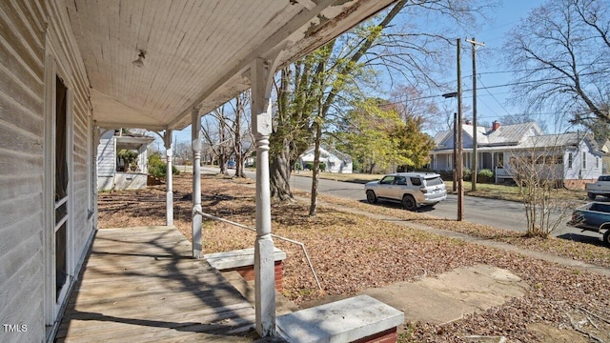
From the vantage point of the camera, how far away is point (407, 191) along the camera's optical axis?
13.9 m

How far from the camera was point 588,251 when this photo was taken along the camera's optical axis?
7.48 metres

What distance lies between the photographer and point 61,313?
302 cm

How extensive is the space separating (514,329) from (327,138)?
682cm

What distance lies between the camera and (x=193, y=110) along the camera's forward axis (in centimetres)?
500

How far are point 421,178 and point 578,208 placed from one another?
5.28 meters

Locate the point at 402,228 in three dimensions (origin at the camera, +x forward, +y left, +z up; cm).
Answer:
(959, -269, -156)

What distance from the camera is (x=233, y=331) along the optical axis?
2822 mm

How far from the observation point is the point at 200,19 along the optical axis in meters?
2.47

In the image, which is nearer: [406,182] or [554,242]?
[554,242]

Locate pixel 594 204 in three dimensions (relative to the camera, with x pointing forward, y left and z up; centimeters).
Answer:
(892, -740, -84)

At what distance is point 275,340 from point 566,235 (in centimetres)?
1021

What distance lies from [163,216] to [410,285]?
7.06 metres

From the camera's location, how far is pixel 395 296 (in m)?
4.76

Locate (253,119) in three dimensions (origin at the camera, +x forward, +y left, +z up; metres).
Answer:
(2.91, 0.43, 0.43)

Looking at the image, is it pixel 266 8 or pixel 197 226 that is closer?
pixel 266 8

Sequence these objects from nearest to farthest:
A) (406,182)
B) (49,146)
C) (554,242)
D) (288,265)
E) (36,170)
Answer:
(36,170), (49,146), (288,265), (554,242), (406,182)

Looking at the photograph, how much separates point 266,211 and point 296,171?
126 feet

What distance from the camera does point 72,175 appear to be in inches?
153

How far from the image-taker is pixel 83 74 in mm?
4535

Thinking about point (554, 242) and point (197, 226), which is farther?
point (554, 242)

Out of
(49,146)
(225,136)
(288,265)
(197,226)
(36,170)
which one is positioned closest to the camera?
(36,170)

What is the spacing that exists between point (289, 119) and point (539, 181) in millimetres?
6543
